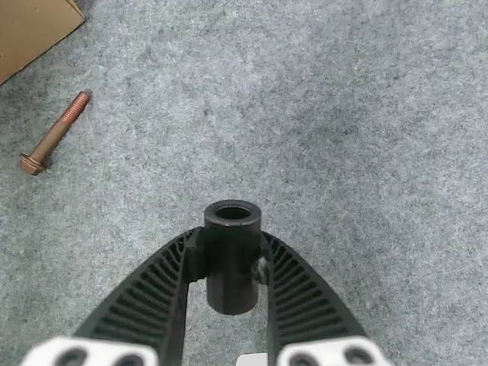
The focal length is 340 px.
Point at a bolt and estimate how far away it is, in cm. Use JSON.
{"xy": [52, 134], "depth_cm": 26.7}
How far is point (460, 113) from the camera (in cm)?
25.4
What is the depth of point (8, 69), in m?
0.28
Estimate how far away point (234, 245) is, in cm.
11.9
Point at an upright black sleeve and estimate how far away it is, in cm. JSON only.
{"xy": [231, 263], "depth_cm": 12.2}
